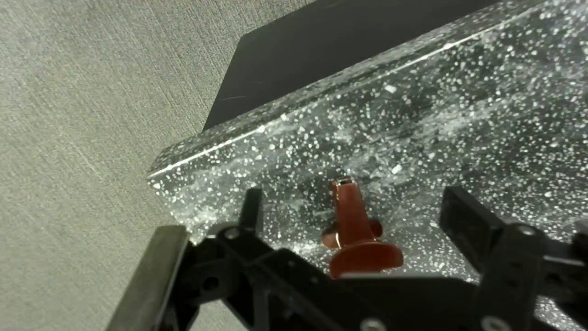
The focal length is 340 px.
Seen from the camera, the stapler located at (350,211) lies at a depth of 18.1cm.
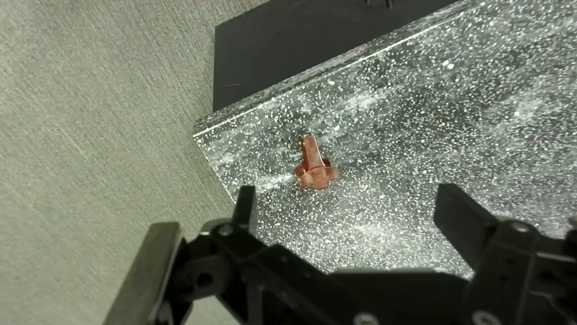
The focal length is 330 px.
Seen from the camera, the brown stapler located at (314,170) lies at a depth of 30.0cm.
